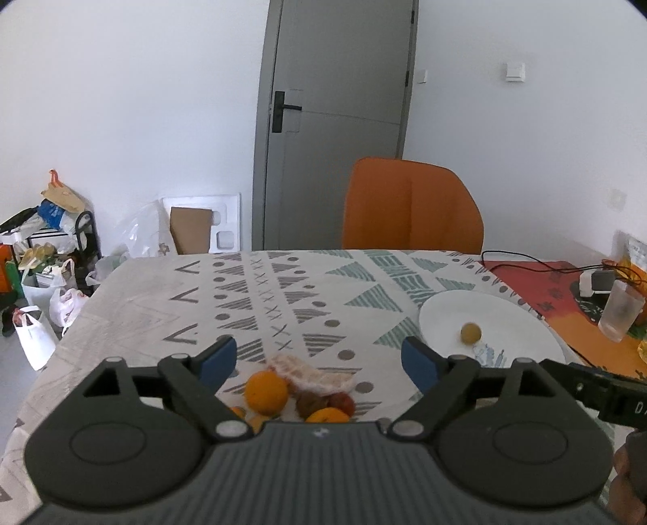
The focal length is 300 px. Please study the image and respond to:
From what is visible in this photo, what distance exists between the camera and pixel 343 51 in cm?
135.0

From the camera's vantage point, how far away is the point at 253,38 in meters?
1.21

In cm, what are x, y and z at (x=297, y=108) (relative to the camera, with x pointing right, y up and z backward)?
(-12.8, 87.1, -145.5)

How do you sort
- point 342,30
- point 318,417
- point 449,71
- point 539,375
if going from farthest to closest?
point 342,30 → point 449,71 → point 318,417 → point 539,375

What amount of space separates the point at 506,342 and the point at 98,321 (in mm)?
532

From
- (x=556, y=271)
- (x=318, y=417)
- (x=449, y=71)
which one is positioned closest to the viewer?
(x=318, y=417)

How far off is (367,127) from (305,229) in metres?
0.72

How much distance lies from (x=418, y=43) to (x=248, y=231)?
1564mm

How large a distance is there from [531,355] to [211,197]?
160.4cm

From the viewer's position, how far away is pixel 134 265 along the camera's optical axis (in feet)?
1.44

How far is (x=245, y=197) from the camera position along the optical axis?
1622 millimetres

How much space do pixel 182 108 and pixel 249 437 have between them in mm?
1686

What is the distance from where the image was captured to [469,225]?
832mm

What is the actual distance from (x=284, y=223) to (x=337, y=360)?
4.908 ft

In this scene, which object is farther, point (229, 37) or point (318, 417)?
point (229, 37)

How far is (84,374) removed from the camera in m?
0.22

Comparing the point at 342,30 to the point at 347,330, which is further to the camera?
the point at 342,30

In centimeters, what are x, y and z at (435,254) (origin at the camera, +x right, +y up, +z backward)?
(23.9, 3.1, -59.4)

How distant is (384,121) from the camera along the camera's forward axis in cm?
160.4

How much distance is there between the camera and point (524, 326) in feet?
1.12

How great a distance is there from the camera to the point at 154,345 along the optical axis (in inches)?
11.31

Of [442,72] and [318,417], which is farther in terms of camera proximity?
[442,72]

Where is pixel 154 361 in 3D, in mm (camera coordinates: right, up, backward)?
(-171, -95, -267)
